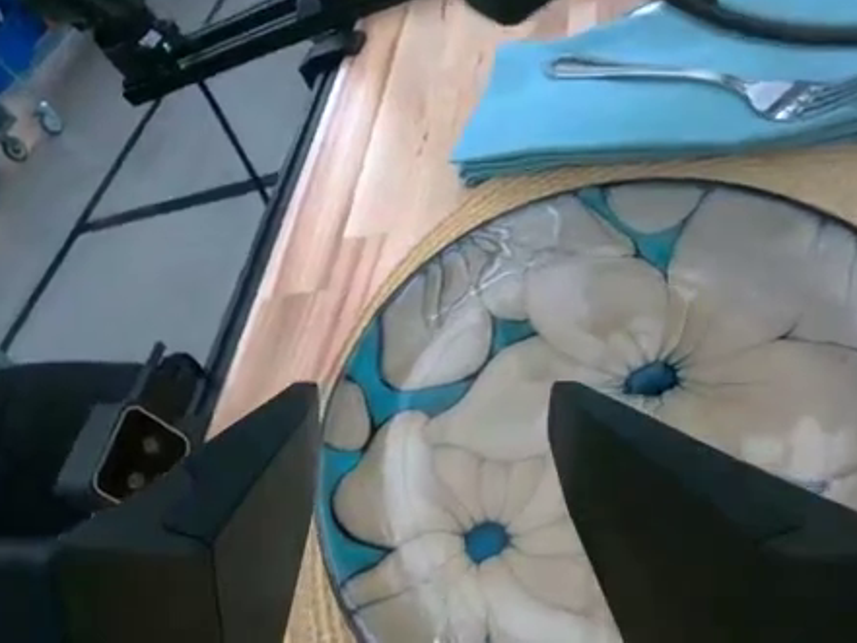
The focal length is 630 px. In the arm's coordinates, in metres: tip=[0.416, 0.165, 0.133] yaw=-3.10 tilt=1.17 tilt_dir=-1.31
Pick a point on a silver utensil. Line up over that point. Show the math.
Silver utensil: at (784, 100)
Going straight down, the gripper lands at: (597, 614)
Gap right in the image ≈ 0.126 m
Gap up in the image ≈ 0.184 m
Image right, in the arm's axes = (cos(yaw), sin(yaw)) = (cos(-3.10), sin(-3.10)) = (-0.999, -0.042)
Image up, in the arm's axes = (-sin(yaw), cos(yaw)) = (0.042, -0.999)
Move = gap right * image right + gap up * image up = 0.126 * (-0.999, -0.042) + 0.184 * (0.042, -0.999) = (-0.118, -0.189) m
New position = tip + move = (0.416, 0.165) + (-0.118, -0.189) = (0.298, -0.024) m
Length of the move = sqrt((-0.118)^2 + (-0.189)^2) = 0.223 m
Lined up before the move (within 0.02 m)? 0.223 >= 0.02, so no
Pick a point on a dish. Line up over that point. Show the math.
Dish: at (679, 292)
Going straight down, the gripper lands at: (597, 614)
Gap right in the image ≈ 0.056 m
Gap up in the image ≈ 0.105 m
Image right, in the arm's axes = (cos(yaw), sin(yaw)) = (cos(-3.10), sin(-3.10)) = (-0.999, -0.042)
Image up, in the arm's axes = (-sin(yaw), cos(yaw)) = (0.042, -0.999)
Move = gap right * image right + gap up * image up = 0.056 * (-0.999, -0.042) + 0.105 * (0.042, -0.999) = (-0.052, -0.107) m
New position = tip + move = (0.416, 0.165) + (-0.052, -0.107) = (0.364, 0.058) m
Length of the move = sqrt((-0.052)^2 + (-0.107)^2) = 0.119 m
Lined up before the move (within 0.02 m)? 0.119 >= 0.02, so no
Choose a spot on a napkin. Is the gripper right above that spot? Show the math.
Napkin: at (550, 121)
Going straight down, the gripper lands at: (597, 614)
Gap right in the image ≈ 0.034 m (as if seen from straight overhead; perspective puts the point's pixel left of the landing spot)
Gap up in the image ≈ 0.228 m
Image right, in the arm's axes = (cos(yaw), sin(yaw)) = (cos(-3.10), sin(-3.10)) = (-0.999, -0.042)
Image up, in the arm's axes = (-sin(yaw), cos(yaw)) = (0.042, -0.999)
Move = gap right * image right + gap up * image up = 0.034 * (-0.999, -0.042) + 0.228 * (0.042, -0.999) = (-0.024, -0.229) m
New position = tip + move = (0.416, 0.165) + (-0.024, -0.229) = (0.392, -0.064) m
Length of the move = sqrt((-0.024)^2 + (-0.229)^2) = 0.230 m
Lined up (within 0.02 m)? 0.230 >= 0.02, so no
